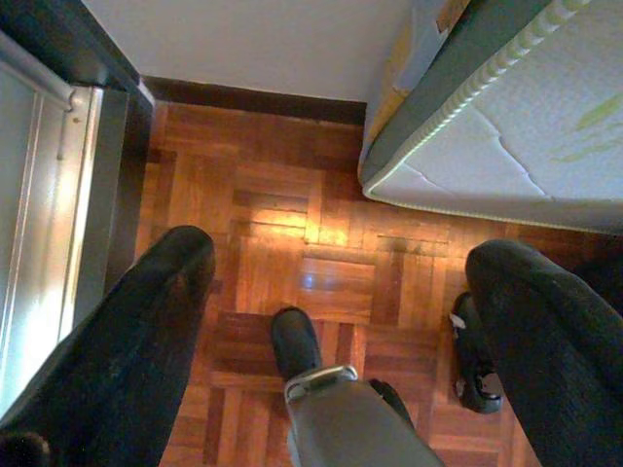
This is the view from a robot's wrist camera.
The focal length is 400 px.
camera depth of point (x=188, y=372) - 8.5 cm
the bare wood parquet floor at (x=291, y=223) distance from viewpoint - 67.6 cm
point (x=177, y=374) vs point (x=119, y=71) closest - point (x=177, y=374)
